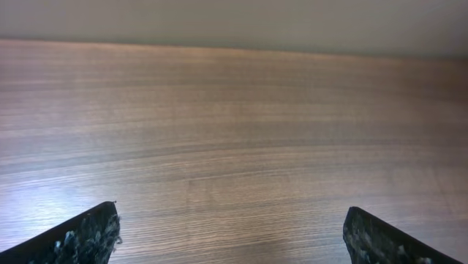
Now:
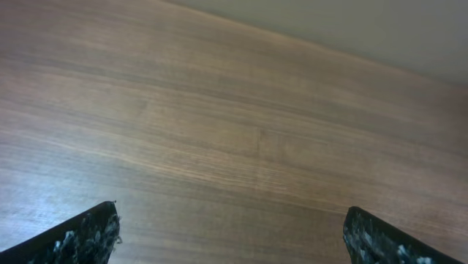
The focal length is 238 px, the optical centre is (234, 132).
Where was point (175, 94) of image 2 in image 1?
[101, 168]
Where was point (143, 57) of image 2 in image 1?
[60, 132]
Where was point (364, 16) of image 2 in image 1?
[279, 15]
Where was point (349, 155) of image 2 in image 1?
[272, 179]
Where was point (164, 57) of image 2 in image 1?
[82, 124]
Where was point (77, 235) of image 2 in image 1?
on the gripper
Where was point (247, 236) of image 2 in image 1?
out of view
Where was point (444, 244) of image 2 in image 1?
hidden
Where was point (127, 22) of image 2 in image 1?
[31, 88]
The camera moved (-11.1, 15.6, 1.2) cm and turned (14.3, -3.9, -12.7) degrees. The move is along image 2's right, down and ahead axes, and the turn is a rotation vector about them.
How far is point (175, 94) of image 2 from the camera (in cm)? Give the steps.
Match in image 1: (101, 168)
Lens distortion: small
With the camera's turn undone = (101, 168) rotated by (-14.3, 3.9, 12.7) degrees = (104, 199)
Disparity in y = 199 - 94 = 105 px
Pixels from centre = 199 - 132 = 67 px
Depth = (focal length * move down - pixels from centre * move ahead) / disparity = (238 * 15.6 - 67 * 1.2) / 105 = (3712.8 - 80.4) / 105 = 3632.4 / 105 = 34.6 cm
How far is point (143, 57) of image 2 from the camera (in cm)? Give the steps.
Match in image 1: (60, 132)
Lens distortion: small
With the camera's turn undone = (60, 132) rotated by (-14.3, 3.9, 12.7) degrees = (80, 155)
Disparity in y = 155 - 57 = 98 px
Pixels from centre = 155 - 132 = 23 px
Depth = (focal length * move down - pixels from centre * move ahead) / disparity = (238 * 15.6 - 23 * 1.2) / 98 = (3712.8 - 27.6) / 98 = 3685.2 / 98 = 37.6 cm
